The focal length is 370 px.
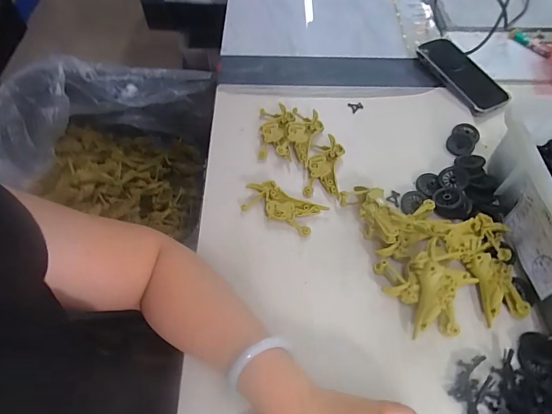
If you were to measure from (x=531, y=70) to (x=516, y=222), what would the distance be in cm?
34.4

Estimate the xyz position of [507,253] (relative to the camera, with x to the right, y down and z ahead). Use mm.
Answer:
(259, 52, 412)

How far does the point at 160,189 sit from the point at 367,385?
574 millimetres

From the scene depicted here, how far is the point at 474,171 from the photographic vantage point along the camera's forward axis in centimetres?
48.9

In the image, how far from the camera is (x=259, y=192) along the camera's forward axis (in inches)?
18.90

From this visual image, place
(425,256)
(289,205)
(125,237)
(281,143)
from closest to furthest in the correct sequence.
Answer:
1. (125,237)
2. (425,256)
3. (289,205)
4. (281,143)

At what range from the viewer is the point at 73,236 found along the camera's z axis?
0.944 feet

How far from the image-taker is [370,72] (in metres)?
0.615

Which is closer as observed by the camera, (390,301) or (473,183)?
(390,301)

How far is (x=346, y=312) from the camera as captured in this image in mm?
403

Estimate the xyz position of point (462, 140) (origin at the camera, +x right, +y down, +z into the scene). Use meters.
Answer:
(0.267, -0.095, 0.529)

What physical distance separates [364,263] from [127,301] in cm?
26.0

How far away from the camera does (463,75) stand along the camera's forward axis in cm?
71.3

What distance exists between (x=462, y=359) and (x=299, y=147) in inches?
12.45

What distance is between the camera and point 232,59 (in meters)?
0.632

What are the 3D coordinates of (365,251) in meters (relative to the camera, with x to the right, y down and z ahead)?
(0.108, 0.053, 0.447)

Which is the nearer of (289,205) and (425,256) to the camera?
(425,256)

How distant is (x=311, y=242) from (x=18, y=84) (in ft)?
2.009

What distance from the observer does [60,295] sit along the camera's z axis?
285 millimetres

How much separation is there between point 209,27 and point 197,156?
2.180 feet

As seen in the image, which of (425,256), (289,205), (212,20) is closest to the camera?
(425,256)

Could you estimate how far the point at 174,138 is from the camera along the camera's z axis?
0.874m

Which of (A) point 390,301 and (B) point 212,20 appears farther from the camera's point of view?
(B) point 212,20
